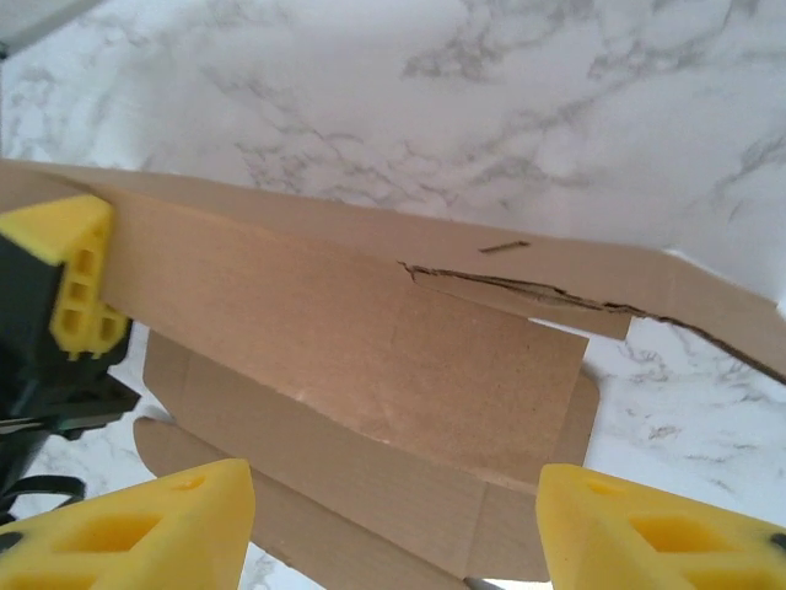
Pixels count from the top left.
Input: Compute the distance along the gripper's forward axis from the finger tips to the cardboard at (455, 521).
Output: 0.141 metres
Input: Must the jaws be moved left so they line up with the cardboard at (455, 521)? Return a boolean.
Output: false
